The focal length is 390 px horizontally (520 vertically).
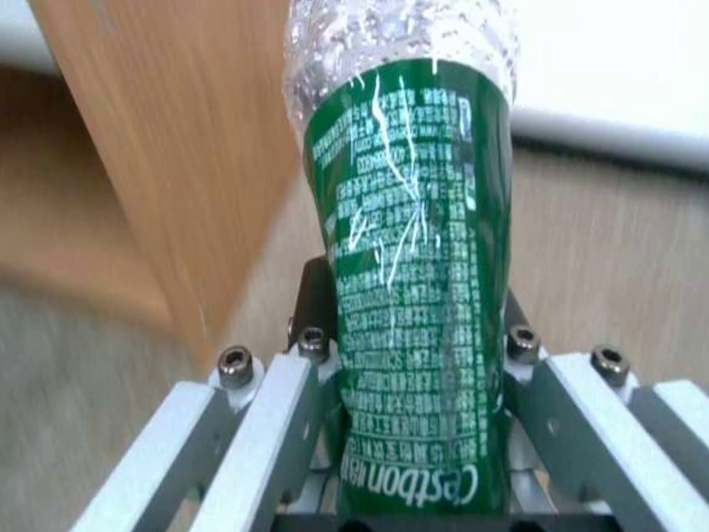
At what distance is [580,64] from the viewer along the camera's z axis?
1.626 feet

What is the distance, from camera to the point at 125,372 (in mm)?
436

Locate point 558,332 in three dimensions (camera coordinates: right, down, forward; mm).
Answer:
(237, 58, 447)

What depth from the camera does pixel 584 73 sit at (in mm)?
500

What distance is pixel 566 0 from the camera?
0.462 metres

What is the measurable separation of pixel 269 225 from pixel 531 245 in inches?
13.93

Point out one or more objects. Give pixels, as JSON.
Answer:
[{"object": "small green bottle", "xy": [412, 234]}]

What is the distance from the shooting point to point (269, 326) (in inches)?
18.22

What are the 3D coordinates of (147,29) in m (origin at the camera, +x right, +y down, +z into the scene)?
(-0.156, -0.134, 0.294)

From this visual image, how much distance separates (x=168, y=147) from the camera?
33.5 centimetres

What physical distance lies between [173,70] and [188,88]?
23mm

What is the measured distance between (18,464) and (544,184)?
0.684m

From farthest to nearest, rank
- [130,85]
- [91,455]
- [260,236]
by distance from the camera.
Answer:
[260,236], [91,455], [130,85]

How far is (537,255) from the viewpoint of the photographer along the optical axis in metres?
0.507

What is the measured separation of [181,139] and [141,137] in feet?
0.150

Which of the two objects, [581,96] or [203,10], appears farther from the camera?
[581,96]

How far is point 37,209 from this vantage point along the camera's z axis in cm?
45.8

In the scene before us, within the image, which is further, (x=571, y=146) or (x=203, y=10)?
(x=571, y=146)
